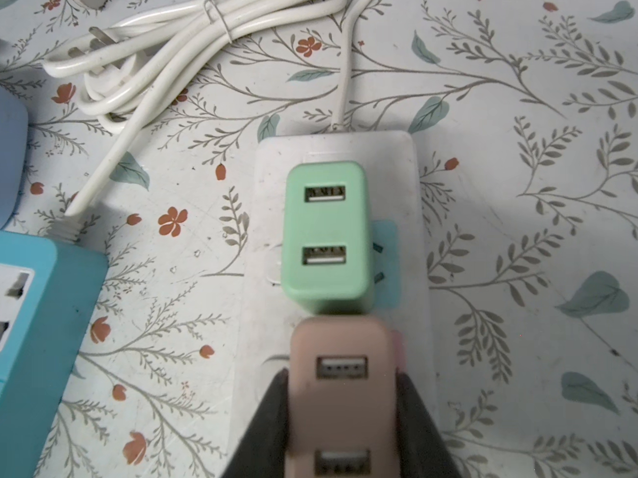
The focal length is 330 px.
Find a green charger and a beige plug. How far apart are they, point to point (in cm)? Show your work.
Green charger: pixel (326, 221), depth ≈ 9.7 cm
Beige plug: pixel (343, 459), depth ≈ 7.4 cm
Offset across the image ≈ 4.9 cm
Depth offset = 9.7 − 7.4 = 2.3 cm
Total distance = √(offset across the image² + depth offset²) = √(4.9² + 2.3²) = 5.4 cm
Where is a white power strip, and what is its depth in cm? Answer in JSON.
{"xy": [385, 154], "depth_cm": 15.4}
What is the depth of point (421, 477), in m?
0.06
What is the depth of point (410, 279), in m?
0.14
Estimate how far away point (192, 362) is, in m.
0.16
